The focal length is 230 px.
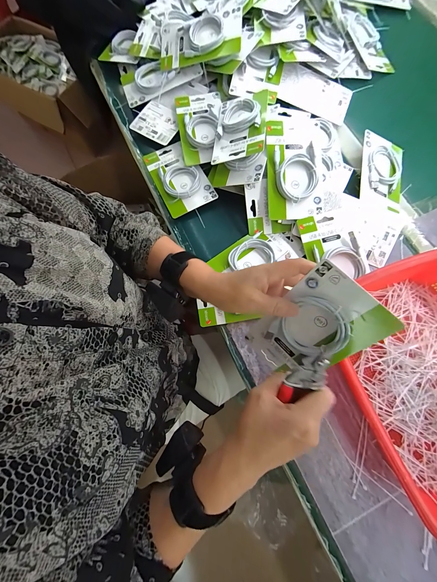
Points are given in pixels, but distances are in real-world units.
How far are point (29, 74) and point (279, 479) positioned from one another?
225.3cm

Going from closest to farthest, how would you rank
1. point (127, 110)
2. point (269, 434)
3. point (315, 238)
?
point (269, 434)
point (315, 238)
point (127, 110)

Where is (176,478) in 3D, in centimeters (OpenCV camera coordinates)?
(-4.8, 21.5, 26.9)

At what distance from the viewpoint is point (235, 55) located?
0.48 metres

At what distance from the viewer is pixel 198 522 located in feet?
0.78

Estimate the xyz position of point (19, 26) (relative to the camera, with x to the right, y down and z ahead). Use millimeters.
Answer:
(-1048, -1396, 1232)

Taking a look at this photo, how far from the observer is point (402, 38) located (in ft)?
2.01

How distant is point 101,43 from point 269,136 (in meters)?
0.56

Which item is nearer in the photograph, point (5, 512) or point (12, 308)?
point (5, 512)

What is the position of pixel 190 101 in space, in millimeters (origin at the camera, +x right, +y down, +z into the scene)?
(-61, -418, 517)

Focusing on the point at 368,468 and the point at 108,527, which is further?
the point at 368,468

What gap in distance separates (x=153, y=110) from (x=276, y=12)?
1.005 feet

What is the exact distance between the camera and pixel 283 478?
0.99 m

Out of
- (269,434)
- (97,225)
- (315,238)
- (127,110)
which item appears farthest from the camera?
(127,110)

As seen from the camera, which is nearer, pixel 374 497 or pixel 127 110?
pixel 374 497

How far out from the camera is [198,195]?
0.47 m

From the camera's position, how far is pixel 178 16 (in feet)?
1.86

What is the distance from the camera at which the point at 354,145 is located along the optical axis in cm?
49.9

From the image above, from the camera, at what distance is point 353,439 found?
36.3 cm

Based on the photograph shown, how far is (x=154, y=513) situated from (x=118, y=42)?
913 mm

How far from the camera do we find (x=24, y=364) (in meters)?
0.16

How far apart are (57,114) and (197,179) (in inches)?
46.92

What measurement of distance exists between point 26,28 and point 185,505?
6.996ft
